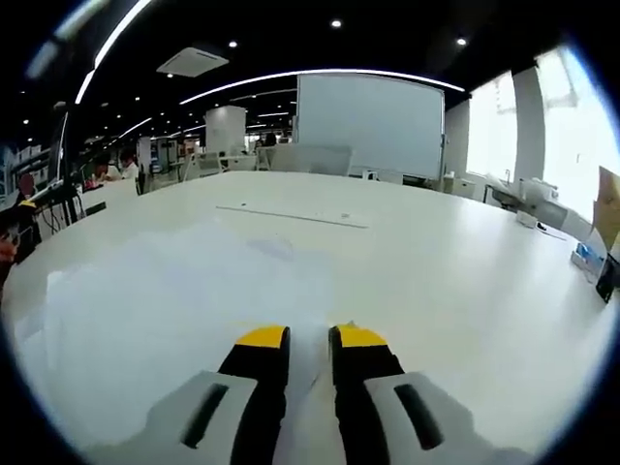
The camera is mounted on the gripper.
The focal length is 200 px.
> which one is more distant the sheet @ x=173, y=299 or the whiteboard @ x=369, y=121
The whiteboard is more distant.
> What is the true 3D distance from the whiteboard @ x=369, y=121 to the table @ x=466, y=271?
Around 107.5cm, point to point.
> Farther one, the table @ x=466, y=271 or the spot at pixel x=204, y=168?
Looks like the spot at pixel x=204, y=168.
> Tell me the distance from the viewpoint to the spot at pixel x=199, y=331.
Depth: 11.3cm.
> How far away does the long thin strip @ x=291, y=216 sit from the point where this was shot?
I'd estimate 34.1cm.
